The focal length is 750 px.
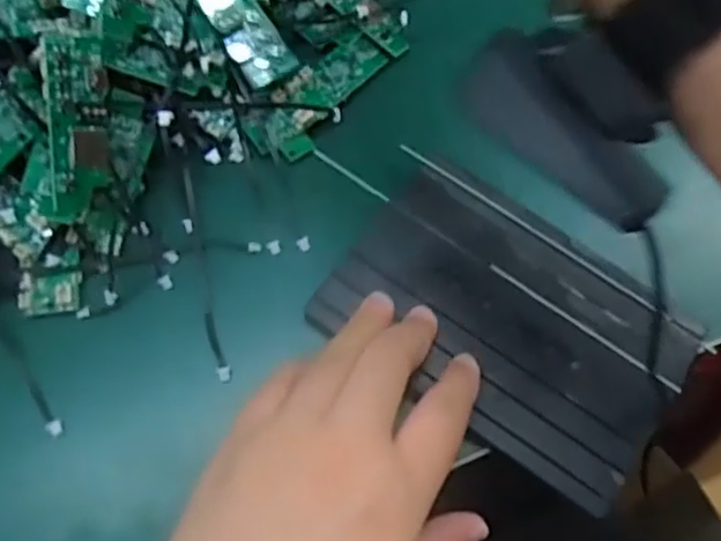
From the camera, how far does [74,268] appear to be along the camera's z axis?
0.327m

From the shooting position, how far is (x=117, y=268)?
327 millimetres

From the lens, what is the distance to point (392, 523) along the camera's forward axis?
0.237 m

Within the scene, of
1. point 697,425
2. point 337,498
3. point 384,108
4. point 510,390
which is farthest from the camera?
point 697,425

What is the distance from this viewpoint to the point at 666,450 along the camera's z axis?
26.55 inches

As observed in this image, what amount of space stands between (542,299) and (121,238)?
18.5cm

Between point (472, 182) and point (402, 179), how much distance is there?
0.032 m

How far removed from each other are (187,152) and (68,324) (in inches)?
3.55

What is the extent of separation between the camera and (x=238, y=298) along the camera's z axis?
1.086ft

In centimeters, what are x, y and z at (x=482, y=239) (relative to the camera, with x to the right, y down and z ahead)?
(5.5, -1.4, 33.4)

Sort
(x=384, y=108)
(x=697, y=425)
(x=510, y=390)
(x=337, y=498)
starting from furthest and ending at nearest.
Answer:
(x=697, y=425), (x=384, y=108), (x=510, y=390), (x=337, y=498)

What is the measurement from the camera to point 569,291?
32.8cm

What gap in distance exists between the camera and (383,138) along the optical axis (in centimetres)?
35.5

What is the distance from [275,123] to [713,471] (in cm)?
53.6

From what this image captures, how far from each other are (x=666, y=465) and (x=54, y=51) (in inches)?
23.91

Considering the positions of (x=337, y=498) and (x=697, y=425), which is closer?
(x=337, y=498)

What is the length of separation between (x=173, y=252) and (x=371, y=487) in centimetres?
15.2

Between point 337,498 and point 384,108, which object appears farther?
point 384,108

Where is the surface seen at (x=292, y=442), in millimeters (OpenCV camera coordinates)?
(-22, 57, 249)

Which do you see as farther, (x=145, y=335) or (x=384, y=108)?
(x=384, y=108)

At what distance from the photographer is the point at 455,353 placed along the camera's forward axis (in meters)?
0.318

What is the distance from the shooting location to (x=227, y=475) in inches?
9.89

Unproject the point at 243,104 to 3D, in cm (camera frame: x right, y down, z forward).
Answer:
(-5.4, -7.6, 34.9)
